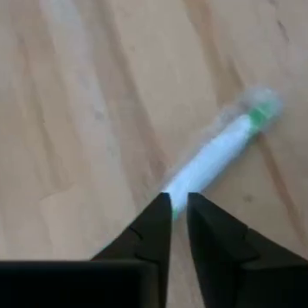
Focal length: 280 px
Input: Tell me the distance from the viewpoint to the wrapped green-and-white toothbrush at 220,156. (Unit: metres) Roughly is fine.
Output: 0.12
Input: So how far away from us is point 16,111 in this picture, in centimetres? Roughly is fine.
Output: 19
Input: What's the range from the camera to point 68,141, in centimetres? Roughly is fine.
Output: 17
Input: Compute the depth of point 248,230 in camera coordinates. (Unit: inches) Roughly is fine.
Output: 3
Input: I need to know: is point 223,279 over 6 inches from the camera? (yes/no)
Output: no
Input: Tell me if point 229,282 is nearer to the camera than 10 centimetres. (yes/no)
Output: yes
